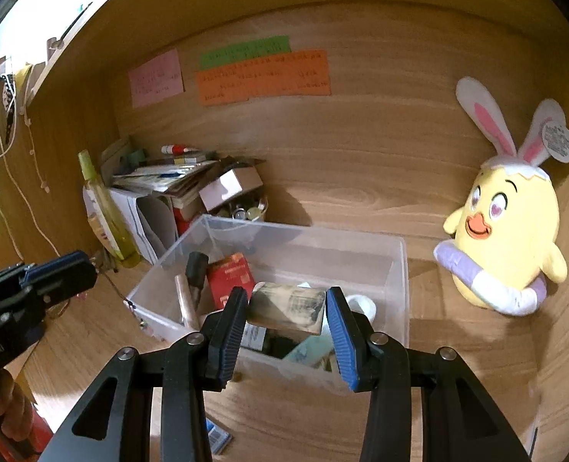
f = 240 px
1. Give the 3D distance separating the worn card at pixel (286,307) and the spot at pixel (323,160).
26.3 cm.
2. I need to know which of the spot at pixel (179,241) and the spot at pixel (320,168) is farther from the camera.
The spot at pixel (320,168).
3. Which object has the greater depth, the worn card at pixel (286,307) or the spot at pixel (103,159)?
The spot at pixel (103,159).
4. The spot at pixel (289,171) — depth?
36.0 cm.
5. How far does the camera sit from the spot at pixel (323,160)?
33.1 cm.
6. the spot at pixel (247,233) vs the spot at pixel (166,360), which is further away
The spot at pixel (247,233).
